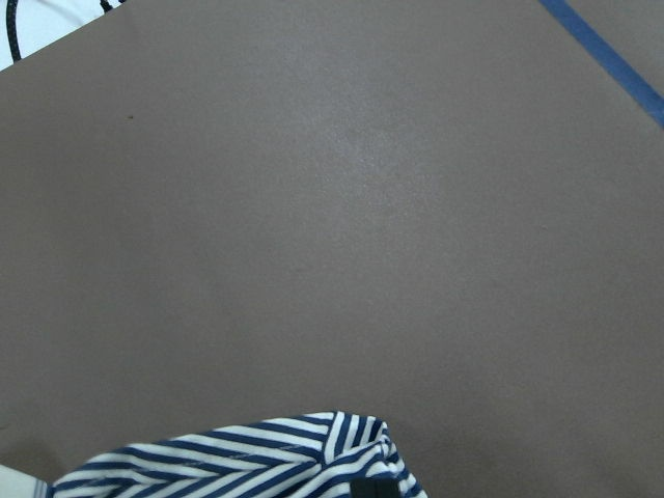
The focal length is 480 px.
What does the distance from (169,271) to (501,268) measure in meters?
0.147

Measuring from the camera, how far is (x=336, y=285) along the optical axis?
20.8cm

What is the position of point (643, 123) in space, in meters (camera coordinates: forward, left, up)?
(0.214, -0.139, 0.055)

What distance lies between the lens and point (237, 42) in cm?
26.3

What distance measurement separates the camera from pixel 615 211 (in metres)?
0.203

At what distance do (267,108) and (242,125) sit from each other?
0.015 metres

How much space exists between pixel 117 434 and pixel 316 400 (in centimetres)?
8.5

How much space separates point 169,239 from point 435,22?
0.174m

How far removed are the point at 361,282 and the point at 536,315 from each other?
7.2 centimetres

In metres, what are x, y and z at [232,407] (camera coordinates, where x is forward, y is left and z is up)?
(0.197, 0.041, -0.066)

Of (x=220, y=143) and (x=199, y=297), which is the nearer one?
(x=199, y=297)

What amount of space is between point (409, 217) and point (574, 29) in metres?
0.128

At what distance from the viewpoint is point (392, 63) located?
24.4 centimetres

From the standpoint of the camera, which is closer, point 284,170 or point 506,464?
point 506,464

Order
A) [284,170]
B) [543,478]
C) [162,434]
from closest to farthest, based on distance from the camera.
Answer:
[543,478]
[162,434]
[284,170]

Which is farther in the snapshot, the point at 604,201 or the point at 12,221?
the point at 12,221

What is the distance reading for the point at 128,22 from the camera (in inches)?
11.00

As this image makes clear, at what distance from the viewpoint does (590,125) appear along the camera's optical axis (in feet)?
0.713

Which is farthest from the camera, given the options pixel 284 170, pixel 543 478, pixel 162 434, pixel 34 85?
pixel 34 85

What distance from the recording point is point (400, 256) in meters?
0.209

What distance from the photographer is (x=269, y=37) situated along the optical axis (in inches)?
10.28

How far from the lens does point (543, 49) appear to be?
9.23 inches

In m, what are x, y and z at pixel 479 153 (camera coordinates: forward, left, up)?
(0.221, -0.067, 0.043)
